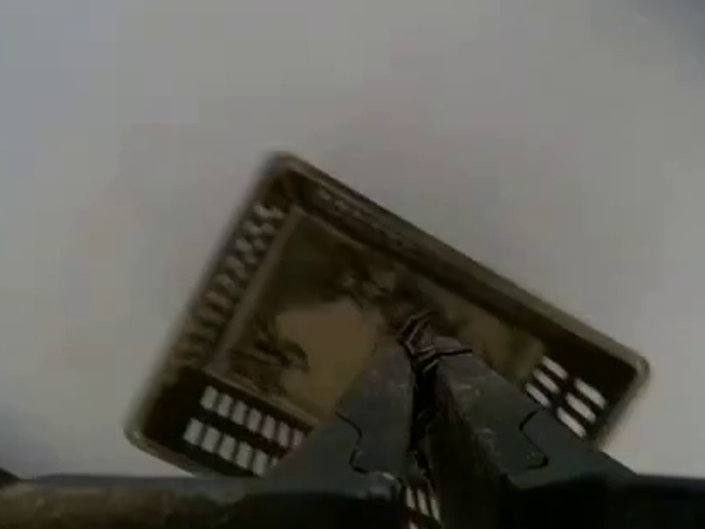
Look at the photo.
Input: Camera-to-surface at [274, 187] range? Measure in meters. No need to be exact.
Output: 0.18
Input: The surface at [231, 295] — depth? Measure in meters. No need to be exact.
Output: 0.22
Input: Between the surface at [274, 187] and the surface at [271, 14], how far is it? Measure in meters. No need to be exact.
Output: 0.08
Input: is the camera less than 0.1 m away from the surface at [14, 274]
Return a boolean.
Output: false
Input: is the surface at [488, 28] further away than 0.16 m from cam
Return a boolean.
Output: true
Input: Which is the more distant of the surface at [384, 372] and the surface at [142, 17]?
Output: surface at [142, 17]
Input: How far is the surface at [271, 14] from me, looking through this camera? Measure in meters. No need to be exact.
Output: 0.22
